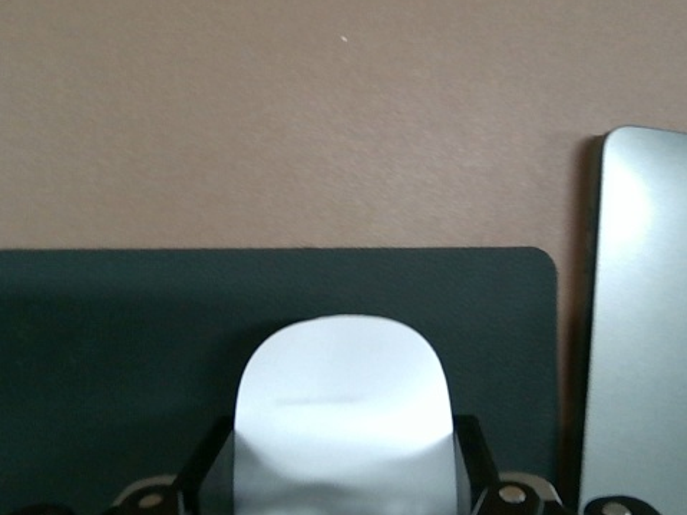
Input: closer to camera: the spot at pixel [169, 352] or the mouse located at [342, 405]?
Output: Going with the mouse located at [342, 405].
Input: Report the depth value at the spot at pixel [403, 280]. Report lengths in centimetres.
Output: Roughly 19.0 cm.
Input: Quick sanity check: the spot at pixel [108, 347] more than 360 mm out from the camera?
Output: no
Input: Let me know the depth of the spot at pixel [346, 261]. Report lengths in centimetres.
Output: About 18.6 cm.
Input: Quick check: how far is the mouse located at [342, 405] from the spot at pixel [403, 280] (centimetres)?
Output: Around 5.6 cm, point to point.
